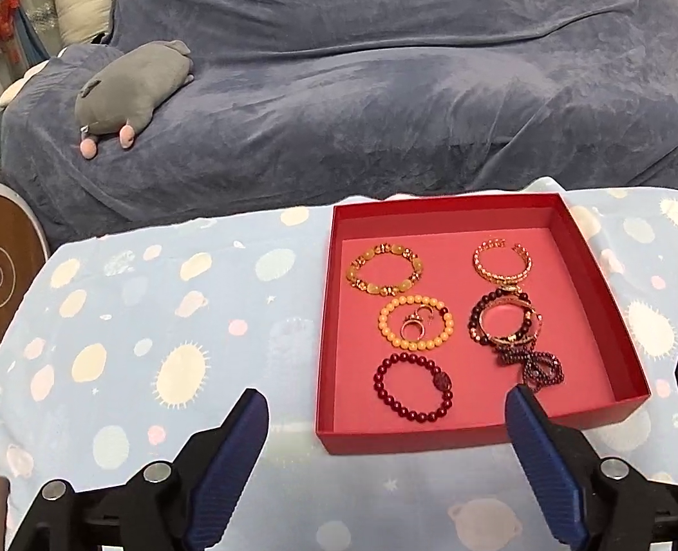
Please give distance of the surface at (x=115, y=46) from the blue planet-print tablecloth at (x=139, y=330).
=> 54.6 inches
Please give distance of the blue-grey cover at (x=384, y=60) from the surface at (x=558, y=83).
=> 17.8 inches
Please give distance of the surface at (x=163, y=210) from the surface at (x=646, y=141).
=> 48.7 inches
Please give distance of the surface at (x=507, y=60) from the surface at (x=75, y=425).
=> 46.3 inches
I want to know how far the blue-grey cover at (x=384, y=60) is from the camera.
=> 36.3 inches
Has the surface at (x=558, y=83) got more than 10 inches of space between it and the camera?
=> yep
